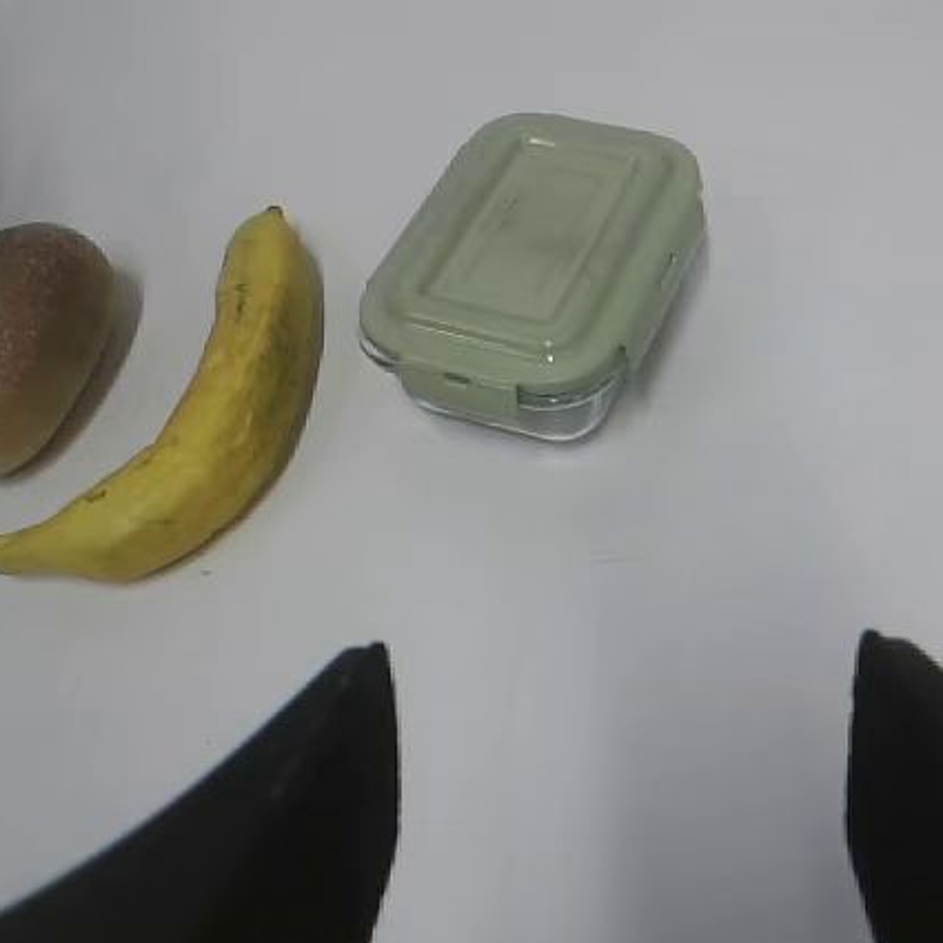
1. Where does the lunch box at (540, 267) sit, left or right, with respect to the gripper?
left
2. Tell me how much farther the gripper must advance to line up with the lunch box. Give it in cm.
29.8
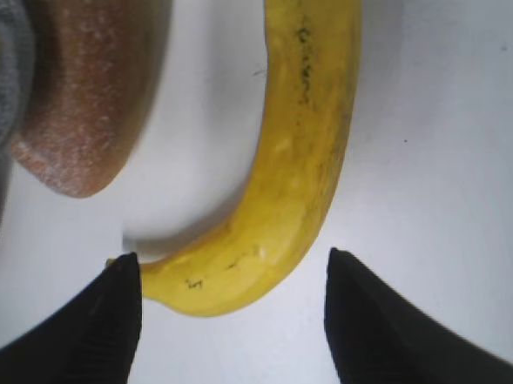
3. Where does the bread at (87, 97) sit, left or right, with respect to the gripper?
left
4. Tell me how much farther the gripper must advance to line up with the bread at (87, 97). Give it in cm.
9.6
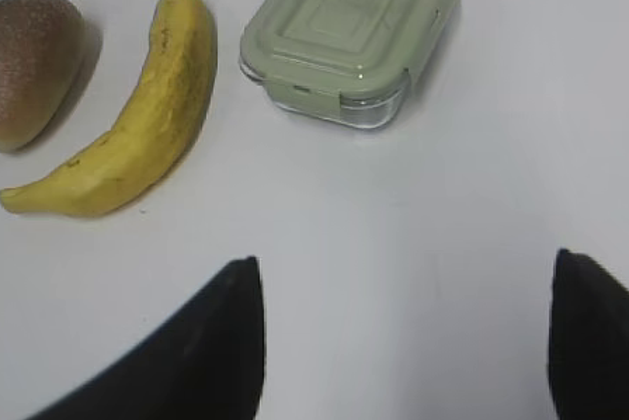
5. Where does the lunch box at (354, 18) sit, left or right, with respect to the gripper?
left
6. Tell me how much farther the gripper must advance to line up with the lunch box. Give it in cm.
29.7
